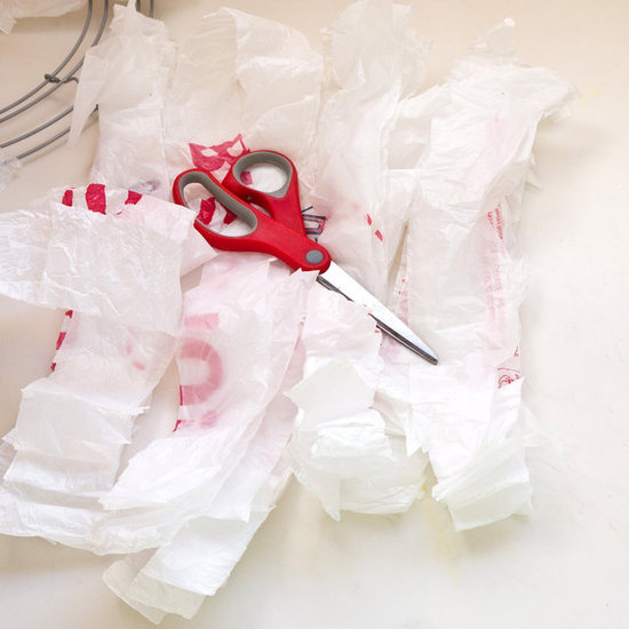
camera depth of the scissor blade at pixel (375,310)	0.706 metres
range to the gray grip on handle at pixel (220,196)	0.749 metres
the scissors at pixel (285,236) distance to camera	0.734 metres
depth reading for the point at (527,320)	0.725 metres
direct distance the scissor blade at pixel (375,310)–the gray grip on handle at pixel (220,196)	0.135 metres
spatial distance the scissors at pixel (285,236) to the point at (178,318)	0.088 metres
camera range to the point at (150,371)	0.716 metres
